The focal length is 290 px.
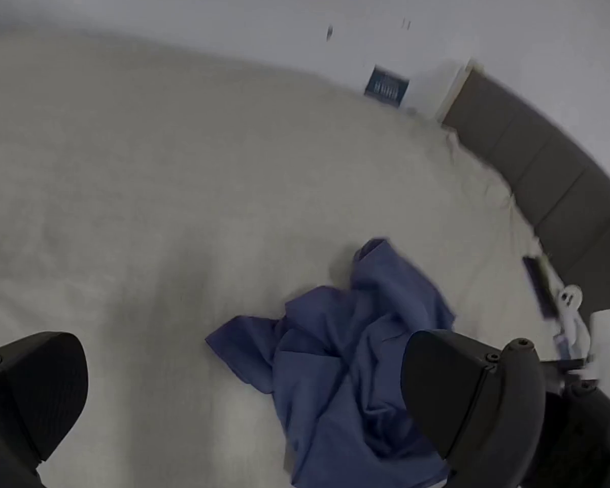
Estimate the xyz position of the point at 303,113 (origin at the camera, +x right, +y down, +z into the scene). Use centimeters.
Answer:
(0.5, -29.6, 61.4)

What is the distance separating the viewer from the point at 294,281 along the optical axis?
316 mm

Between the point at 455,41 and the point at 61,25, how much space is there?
1.58 meters

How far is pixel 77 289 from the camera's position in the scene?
200 mm

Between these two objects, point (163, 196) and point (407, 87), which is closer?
point (163, 196)

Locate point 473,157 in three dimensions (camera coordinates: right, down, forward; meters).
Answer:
(0.595, -0.264, 0.869)

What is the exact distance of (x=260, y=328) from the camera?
0.832ft

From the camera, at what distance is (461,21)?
32.63 inches

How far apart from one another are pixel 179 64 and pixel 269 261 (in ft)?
1.97

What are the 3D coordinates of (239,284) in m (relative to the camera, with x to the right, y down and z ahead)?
(-0.064, 0.042, 0.284)

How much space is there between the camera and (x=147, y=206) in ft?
0.94

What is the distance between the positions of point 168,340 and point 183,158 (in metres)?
0.25

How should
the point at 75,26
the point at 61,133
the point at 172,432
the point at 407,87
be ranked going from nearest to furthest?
the point at 172,432, the point at 61,133, the point at 75,26, the point at 407,87

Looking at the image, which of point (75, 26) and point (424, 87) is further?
point (424, 87)

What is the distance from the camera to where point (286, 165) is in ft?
1.46

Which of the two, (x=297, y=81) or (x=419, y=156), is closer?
(x=419, y=156)

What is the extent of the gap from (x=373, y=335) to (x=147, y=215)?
25.5cm

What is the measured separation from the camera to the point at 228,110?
0.49 metres

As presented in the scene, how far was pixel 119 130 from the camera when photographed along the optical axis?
0.34 metres

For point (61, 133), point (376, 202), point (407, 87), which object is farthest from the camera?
point (407, 87)

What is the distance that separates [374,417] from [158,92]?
590mm

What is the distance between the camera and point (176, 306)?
0.24 meters

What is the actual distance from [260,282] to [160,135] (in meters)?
0.27
